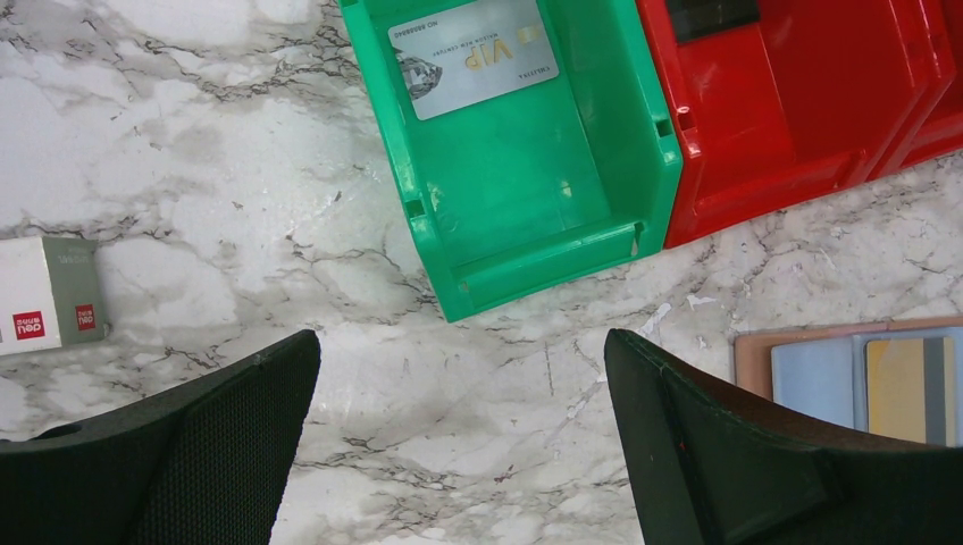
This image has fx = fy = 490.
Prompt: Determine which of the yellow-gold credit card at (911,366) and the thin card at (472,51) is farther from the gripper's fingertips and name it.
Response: yellow-gold credit card

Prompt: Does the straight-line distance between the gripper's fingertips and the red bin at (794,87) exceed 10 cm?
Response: yes

